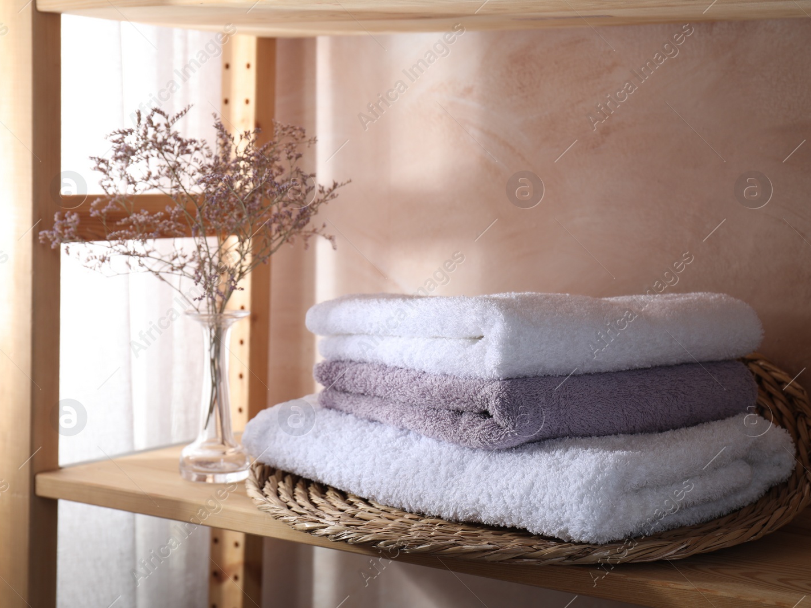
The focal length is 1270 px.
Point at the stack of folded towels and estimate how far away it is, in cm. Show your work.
Location: (535, 412)
Edge pixels: (262, 412), (786, 435)
Apparent size = √((786 − 262)² + (435 − 412)²) = 525 px
Physical size ≈ 36.5 cm
Distance from the camera = focal length × physical size / apparent size = 1270 × 36.5 / 525 = 88.3 cm
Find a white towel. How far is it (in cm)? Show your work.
Location: (534, 473)
Edge pixels: (247, 446), (785, 478)
Apparent size = √((785 − 247)² + (478 − 446)²) = 539 px
Physical size ≈ 36.7 cm
Distance from the camera = focal length × physical size / apparent size = 1270 × 36.7 / 539 = 86.5 cm
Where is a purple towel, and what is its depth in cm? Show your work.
Location: (536, 401)
Edge pixels: (321, 401), (755, 401)
Apparent size = 755 − 321 = 434 px
Physical size ≈ 30.4 cm
Distance from the camera = focal length × physical size / apparent size = 1270 × 30.4 / 434 = 89.0 cm
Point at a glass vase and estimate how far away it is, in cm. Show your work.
Location: (215, 408)
Edge pixels: (213, 481), (217, 314)
Apparent size = √((217 − 213)² + (481 − 314)²) = 167 px
Physical size ≈ 13.8 cm
Distance from the camera = focal length × physical size / apparent size = 1270 × 13.8 / 167 = 104.9 cm
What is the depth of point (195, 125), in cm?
119.7
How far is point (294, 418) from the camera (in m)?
0.987
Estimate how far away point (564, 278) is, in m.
1.107
